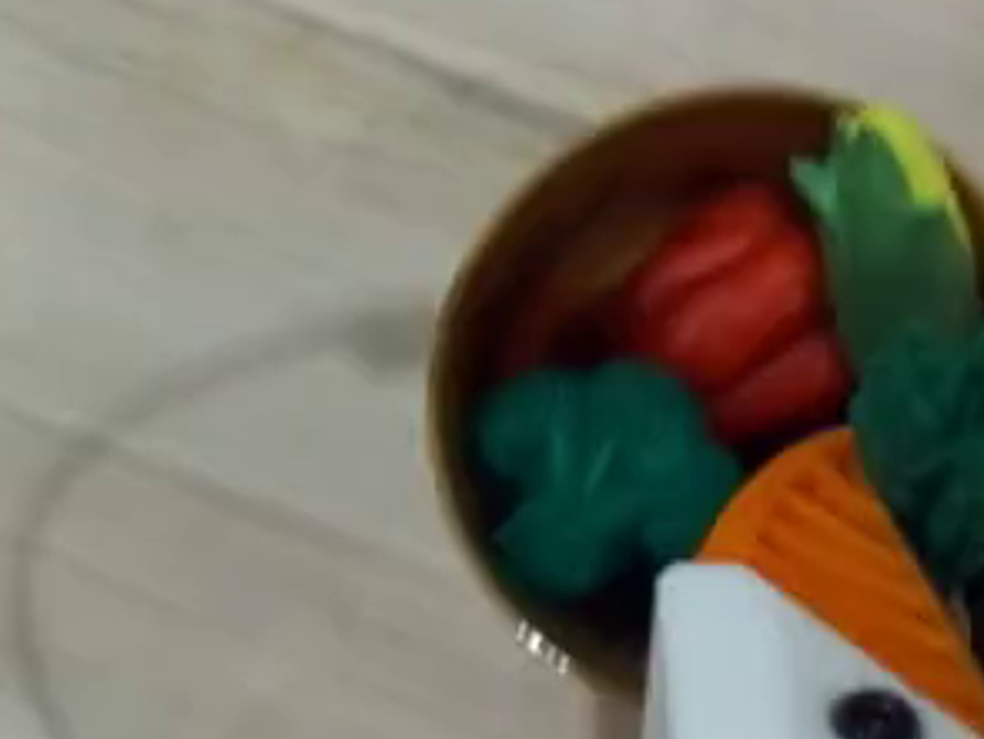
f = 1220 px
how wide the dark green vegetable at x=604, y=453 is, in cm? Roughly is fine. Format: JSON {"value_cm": 5}
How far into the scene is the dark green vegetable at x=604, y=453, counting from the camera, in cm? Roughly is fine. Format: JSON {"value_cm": 28}
